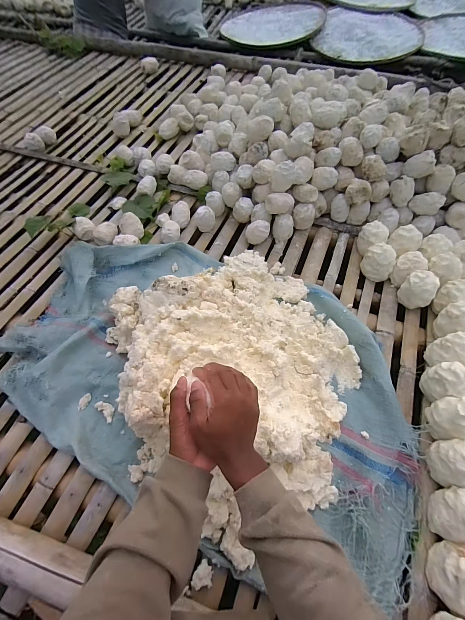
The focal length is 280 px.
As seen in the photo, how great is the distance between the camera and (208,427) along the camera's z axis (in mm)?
375

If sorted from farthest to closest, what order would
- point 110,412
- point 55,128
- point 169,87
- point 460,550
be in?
point 169,87 > point 55,128 > point 110,412 > point 460,550

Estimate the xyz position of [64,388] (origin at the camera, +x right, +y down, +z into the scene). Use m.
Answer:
(-0.388, 0.181, 0.655)

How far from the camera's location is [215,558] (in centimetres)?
52.0

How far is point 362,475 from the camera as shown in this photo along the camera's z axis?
23.14 inches

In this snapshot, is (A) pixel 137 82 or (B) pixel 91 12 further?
(B) pixel 91 12

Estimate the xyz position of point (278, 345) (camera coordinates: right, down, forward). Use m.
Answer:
(0.111, 0.084, 0.677)

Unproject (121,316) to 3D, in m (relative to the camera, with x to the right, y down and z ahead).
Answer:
(-0.274, 0.015, 0.702)

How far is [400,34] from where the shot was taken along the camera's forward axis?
1.789 m

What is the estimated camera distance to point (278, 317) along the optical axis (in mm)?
752

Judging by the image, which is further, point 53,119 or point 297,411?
point 53,119

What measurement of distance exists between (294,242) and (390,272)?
0.298m

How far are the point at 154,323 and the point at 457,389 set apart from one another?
0.662 meters

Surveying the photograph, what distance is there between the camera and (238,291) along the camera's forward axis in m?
0.738

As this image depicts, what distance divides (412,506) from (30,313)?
102.9 cm

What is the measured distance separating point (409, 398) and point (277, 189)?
0.667 metres

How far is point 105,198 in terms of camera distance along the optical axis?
3.427ft

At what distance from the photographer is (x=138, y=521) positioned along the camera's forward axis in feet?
1.128

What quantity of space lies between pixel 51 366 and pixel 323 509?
654 mm

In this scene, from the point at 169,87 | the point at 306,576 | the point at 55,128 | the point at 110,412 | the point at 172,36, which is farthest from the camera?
the point at 172,36

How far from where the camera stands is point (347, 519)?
54.4 cm

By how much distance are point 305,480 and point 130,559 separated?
14.25 inches

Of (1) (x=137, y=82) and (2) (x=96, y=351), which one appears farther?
(1) (x=137, y=82)
